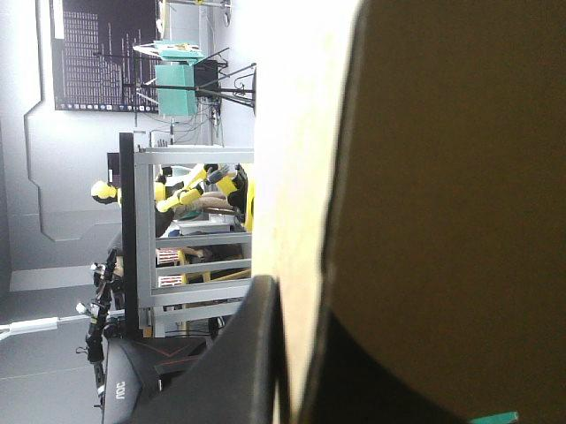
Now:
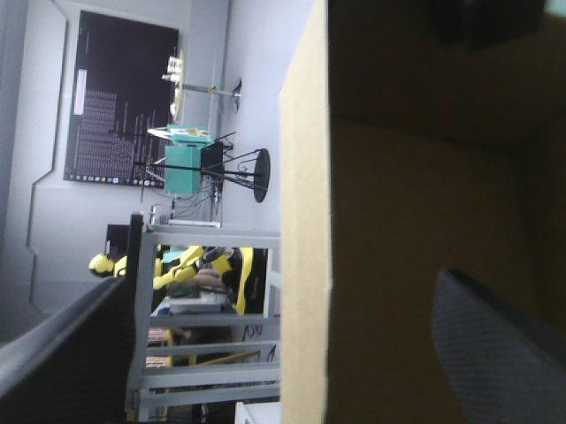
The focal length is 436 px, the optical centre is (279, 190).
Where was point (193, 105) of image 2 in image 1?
[181, 20]
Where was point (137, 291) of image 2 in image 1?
[137, 210]
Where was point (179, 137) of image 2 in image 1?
[167, 53]
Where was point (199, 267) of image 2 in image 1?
[203, 188]
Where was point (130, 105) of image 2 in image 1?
[113, 23]
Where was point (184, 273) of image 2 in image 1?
[189, 195]
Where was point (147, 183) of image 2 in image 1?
[142, 108]
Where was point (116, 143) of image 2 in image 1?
[104, 68]
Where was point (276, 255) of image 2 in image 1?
hidden
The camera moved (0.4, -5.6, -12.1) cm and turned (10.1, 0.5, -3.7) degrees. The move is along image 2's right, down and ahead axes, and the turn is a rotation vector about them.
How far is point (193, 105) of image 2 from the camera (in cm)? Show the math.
Same point in image 1: (181, 20)
Lens distortion: small
Without the rotation = (181, 20) rotated by (-10.1, -0.5, 3.7) degrees = (190, 98)
Parallax in y = 98 - 105 = -7 px, too small to triangulate
Depth: about 465.9 cm
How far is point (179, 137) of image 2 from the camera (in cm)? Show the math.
Same point in image 1: (167, 53)
Lens distortion: small
Without the rotation = (167, 53) rotated by (-10.1, -0.5, 3.7) degrees = (174, 127)
Parallax in y = 127 - 137 = -10 px
Pixels from centre = 127 - 190 = -63 px
Depth = (focal length * move down - pixels from centre * move ahead) / parallax = (436 * (-5.6) - (-63) * (-12.1)) / (-10) = (-2441.6 - 762.3) / (-10) = -3203.9 / (-10) = 320.4 cm
